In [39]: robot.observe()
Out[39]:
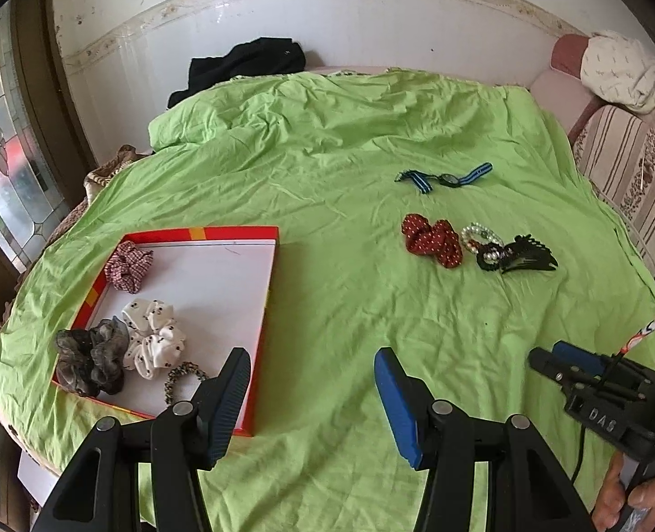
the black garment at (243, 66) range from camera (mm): 589
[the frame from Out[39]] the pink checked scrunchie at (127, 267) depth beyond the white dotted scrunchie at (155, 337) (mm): 79
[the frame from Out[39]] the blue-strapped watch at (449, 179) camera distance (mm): 511
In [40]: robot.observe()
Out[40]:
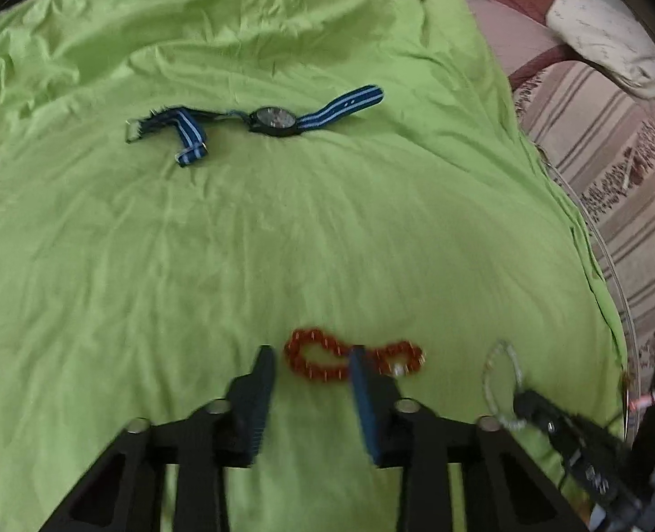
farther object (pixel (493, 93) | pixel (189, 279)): pixel (493, 93)
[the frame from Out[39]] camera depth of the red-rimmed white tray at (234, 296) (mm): 315
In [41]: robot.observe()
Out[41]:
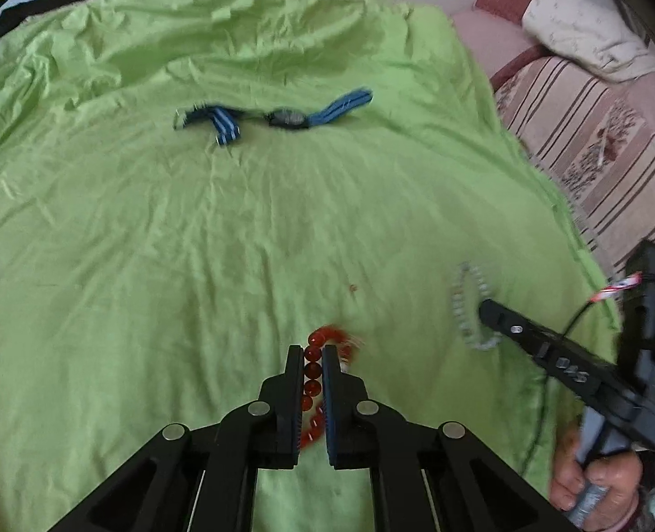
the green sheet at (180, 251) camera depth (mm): 152
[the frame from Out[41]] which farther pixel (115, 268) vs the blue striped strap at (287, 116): blue striped strap at (287, 116)
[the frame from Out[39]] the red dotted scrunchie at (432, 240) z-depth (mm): 343
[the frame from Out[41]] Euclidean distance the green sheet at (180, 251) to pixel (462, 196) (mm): 284
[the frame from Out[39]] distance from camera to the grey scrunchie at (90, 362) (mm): 194
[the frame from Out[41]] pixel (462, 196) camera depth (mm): 282
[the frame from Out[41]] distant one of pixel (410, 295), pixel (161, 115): pixel (161, 115)
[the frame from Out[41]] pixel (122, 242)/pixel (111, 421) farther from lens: pixel (122, 242)
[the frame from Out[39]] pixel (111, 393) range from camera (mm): 208
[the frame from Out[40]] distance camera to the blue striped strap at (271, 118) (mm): 215
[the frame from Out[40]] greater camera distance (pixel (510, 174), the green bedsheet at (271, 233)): pixel (510, 174)
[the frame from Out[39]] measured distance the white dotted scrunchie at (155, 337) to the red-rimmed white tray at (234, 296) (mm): 109
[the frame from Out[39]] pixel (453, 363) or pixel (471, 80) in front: pixel (453, 363)
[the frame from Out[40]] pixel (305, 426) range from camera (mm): 111
